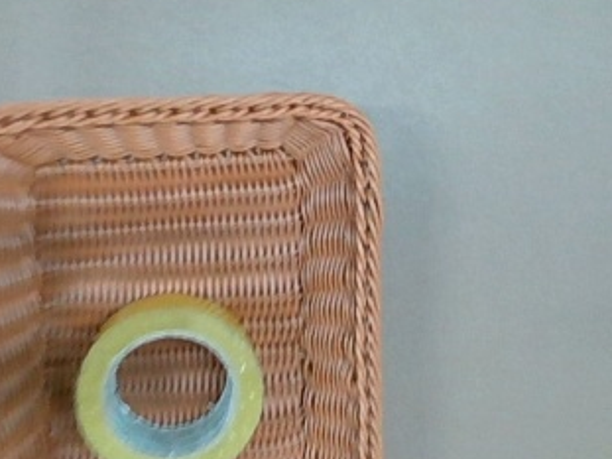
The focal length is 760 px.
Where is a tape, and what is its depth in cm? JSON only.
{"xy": [146, 450], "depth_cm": 46.4}
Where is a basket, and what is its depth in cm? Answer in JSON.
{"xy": [89, 207], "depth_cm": 48.3}
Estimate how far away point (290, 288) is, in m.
0.50
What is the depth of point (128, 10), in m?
0.48
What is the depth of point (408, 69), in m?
0.50
